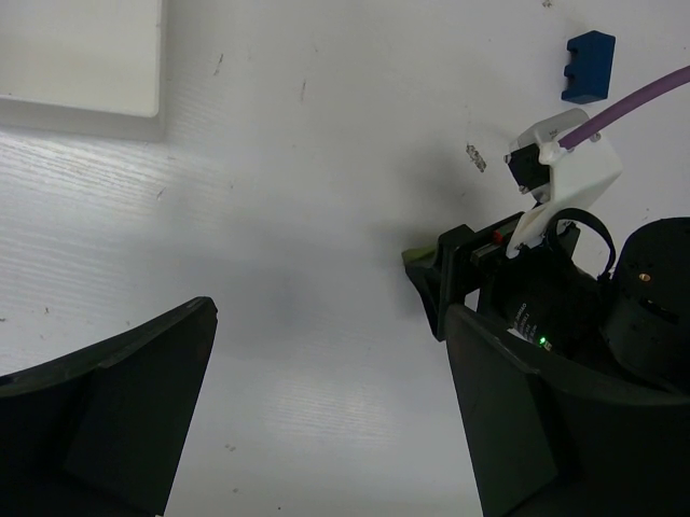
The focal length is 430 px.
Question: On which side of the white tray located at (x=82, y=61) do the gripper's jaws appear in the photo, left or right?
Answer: right

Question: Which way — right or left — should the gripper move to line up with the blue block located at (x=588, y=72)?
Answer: right

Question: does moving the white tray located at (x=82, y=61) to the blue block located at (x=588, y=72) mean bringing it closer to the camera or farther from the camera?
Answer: farther

